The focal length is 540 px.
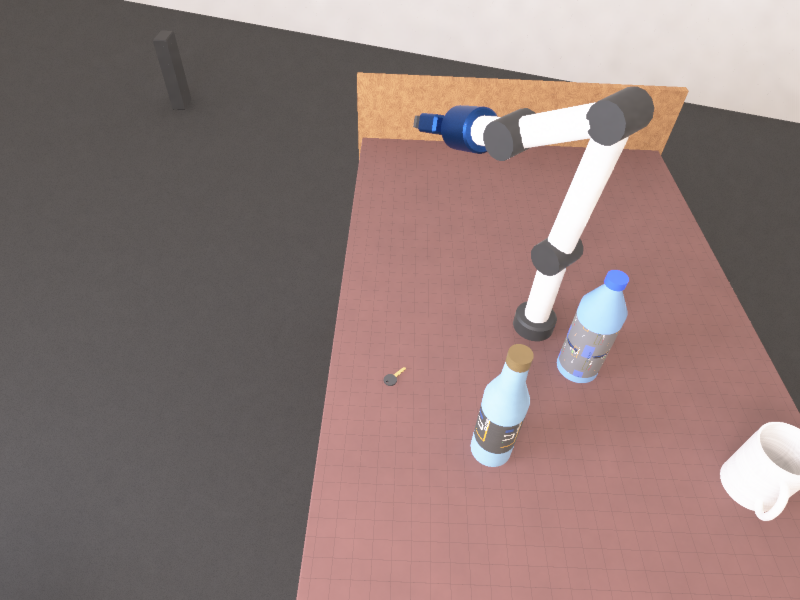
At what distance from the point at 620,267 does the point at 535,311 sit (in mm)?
286

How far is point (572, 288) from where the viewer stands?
104.7 cm

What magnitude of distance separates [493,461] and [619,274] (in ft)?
1.051

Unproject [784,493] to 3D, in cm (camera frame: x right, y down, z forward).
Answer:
(48.3, 24.3, 68.4)

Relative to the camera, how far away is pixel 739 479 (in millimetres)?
751

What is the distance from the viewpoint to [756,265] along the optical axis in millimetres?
2043

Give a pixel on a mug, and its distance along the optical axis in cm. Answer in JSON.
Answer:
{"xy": [760, 474], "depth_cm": 71.6}

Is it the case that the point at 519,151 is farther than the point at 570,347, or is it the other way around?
the point at 570,347

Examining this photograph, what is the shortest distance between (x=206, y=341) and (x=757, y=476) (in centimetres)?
147.4

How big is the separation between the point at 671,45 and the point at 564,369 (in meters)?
2.569

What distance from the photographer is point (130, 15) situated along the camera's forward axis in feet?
11.385

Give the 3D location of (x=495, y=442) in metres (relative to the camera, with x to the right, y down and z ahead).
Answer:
(0.130, 0.194, 0.741)

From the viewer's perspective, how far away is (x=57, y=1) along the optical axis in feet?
11.780

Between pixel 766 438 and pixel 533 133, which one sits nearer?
pixel 533 133

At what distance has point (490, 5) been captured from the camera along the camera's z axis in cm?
290.5

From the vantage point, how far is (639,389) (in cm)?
89.3

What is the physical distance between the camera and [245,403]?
1.569 metres

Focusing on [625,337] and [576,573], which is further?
[625,337]
